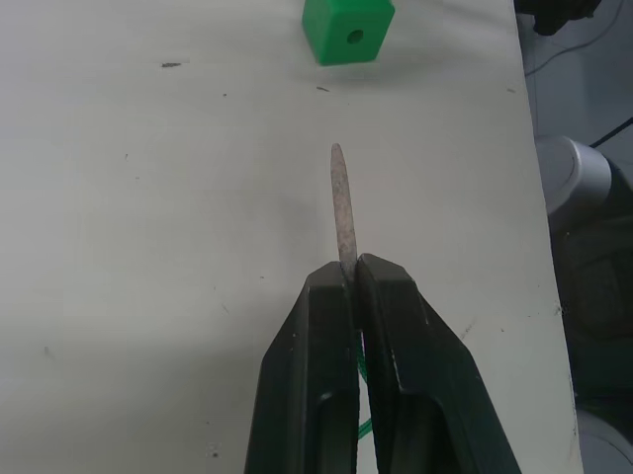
Looking at this photo, what's the depth of the surface at [66, 383]? Answer in m.
0.102 m
What depth would a depth sensor at the camera report for the green block seen at [348, 29]? Answer in m.
0.155 m
From the camera, how far is the surface at [597, 175]? Answer in m.
0.313 m
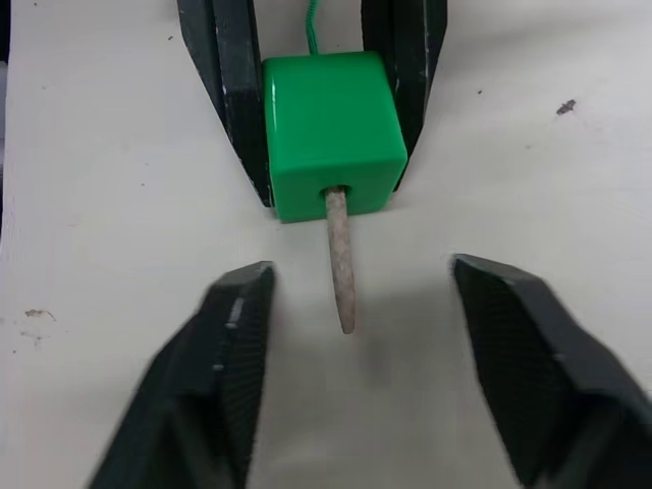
Looking at this photo, what's the depth of the block seen at [332, 127]? Answer in m.
0.084 m
What depth would a depth sensor at the camera report for the surface at [617, 155]? Answer in m.
0.113 m
From the camera, how far is the surface at [425, 126]? Answer in m.
0.112 m
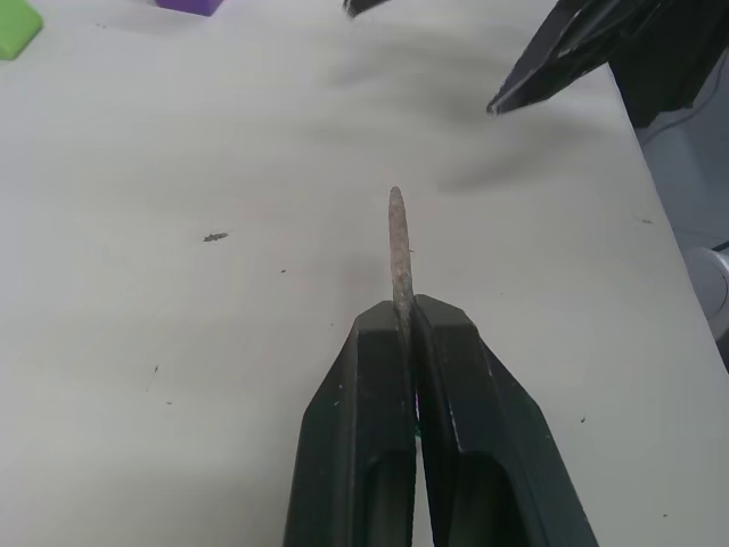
Looking at this photo, what's the depth of the surface at [230, 286]? Answer in m.
0.132 m
What depth would a depth sensor at the camera report for the surface at [392, 105]? Answer in m.
0.186 m
From the camera, how far is the surface at [604, 141]? Answer in m.
0.191 m
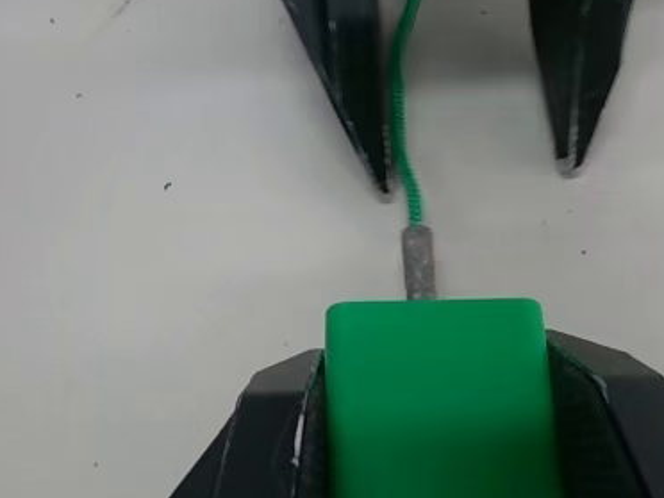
Looking at this photo, what's the depth of the green block seen at [439, 407]? Answer in m.
0.081 m
What depth would a depth sensor at the camera report for the surface at [334, 152]? Answer in m.
0.131 m
From the camera, how far is the surface at [247, 350]? Answer in m.
0.114 m
